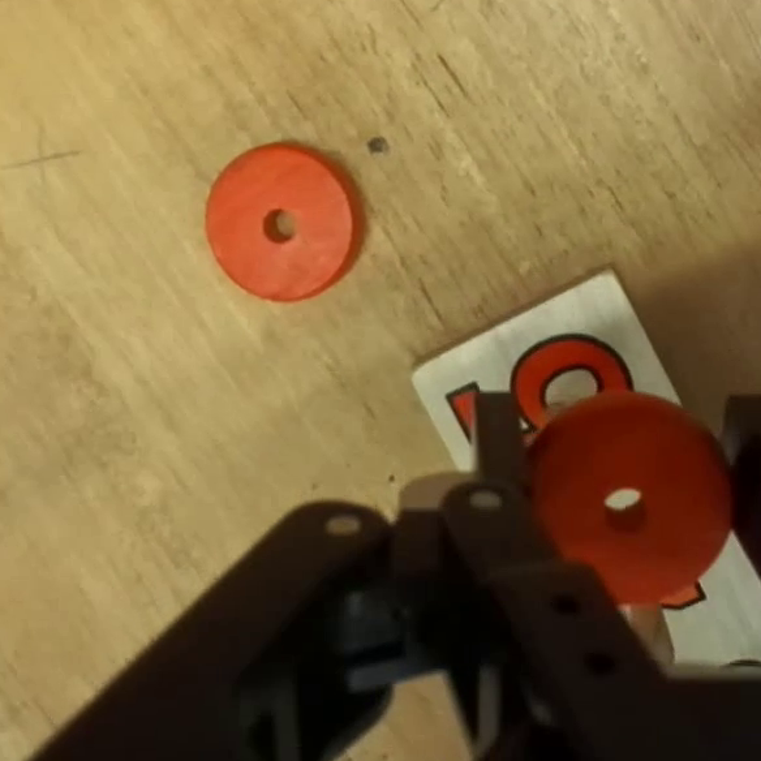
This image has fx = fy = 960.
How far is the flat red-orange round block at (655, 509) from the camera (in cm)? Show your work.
True size ≈ 3.6 cm
Edge pixels: (550, 419), (715, 561)
Size in the image = sqrt((715 - 550)^2 + (561 - 419)^2) = 218 px
Depth = focal length * true size / size in the image = 960 * 3.6 / 218 = 15.9 cm
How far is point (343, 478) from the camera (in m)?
0.24
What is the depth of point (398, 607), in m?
0.12
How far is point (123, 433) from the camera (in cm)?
24.7
